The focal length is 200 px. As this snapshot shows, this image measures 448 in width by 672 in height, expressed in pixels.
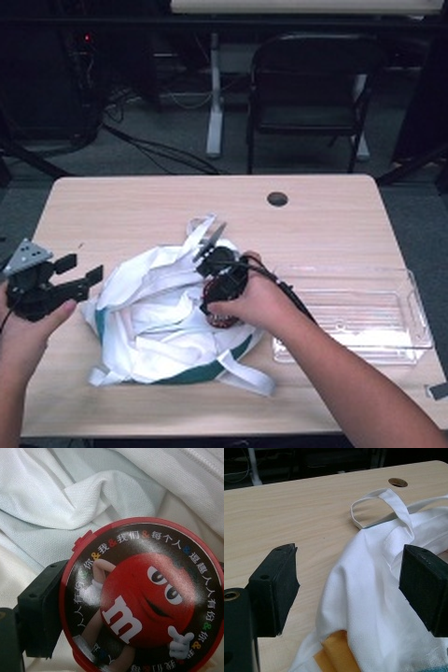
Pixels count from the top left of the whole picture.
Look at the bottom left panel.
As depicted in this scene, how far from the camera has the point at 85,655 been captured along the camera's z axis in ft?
0.216

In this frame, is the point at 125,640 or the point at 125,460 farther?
the point at 125,460

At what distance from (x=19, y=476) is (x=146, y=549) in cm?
12.4

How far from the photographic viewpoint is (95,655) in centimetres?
6.5

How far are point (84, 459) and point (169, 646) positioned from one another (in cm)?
13.9

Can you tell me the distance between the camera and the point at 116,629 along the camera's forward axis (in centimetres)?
6.5

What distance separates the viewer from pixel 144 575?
65 millimetres

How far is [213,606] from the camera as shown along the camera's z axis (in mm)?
64

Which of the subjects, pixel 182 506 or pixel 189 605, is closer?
pixel 189 605

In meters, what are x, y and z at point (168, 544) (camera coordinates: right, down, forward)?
(0.018, -0.005, 0.065)

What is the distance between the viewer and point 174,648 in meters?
0.064

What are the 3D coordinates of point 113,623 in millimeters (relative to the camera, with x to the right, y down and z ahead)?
(1, 21, 65)

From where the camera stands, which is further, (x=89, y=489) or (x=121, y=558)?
(x=89, y=489)

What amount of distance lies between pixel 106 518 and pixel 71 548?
0.034m

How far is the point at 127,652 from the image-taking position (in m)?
0.065

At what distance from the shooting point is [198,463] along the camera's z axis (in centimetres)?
9.8

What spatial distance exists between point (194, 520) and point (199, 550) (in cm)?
8.5
